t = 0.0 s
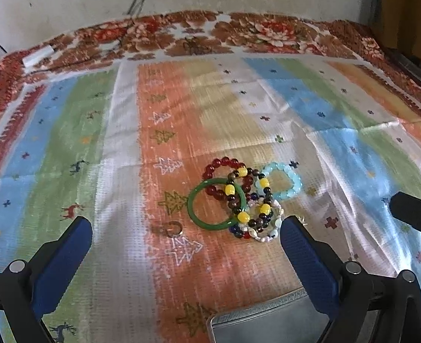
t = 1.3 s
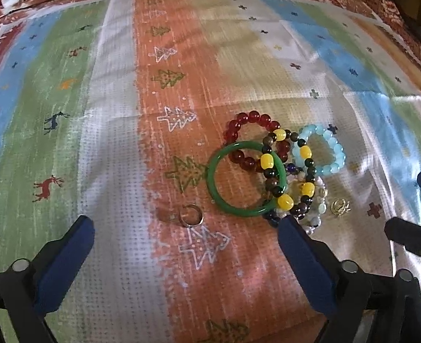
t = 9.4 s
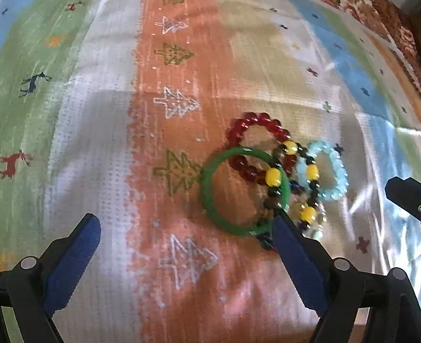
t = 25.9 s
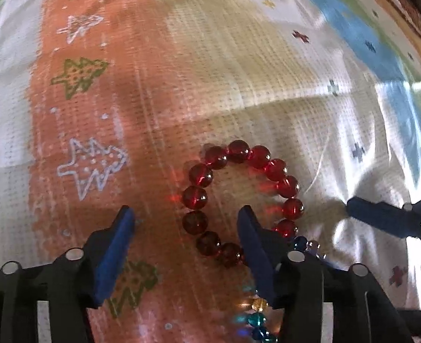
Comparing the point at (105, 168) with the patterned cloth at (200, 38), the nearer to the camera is the point at (105, 168).
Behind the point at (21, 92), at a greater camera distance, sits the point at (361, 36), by 0.103 m.
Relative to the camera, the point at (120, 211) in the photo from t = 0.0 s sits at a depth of 0.274 m.
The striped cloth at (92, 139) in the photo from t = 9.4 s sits 0.164 m from the camera.
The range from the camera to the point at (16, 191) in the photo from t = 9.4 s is 0.128 m.
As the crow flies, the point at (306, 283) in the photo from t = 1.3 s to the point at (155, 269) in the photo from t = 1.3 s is 0.120 m.
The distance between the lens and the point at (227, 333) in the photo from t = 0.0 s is 0.182 m.
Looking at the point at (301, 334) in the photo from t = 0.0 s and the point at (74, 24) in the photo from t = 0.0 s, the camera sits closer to the point at (301, 334) in the photo from t = 0.0 s.
